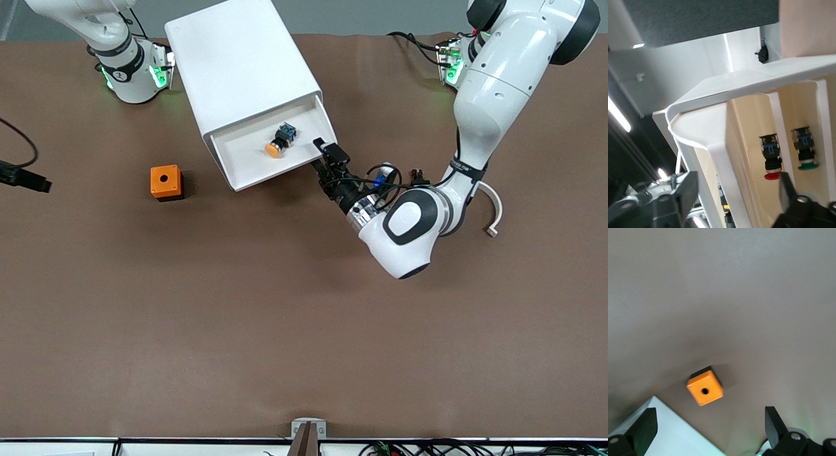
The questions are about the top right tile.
Please say if the green button at (805, 152) is on the left or right of the tool.
A: right B: left
Answer: A
Give me the depth of the green button at (805, 152).
A: 24.7 inches B: 13.6 inches
Answer: B
Determine the axial distance between the fingertips and the red button at (771, 161).
A: 3.6 inches B: 6.3 inches C: 10.9 inches
Answer: B
Tell me whether the red button at (771, 161) is left or right of the end effector.
A: right B: left
Answer: A
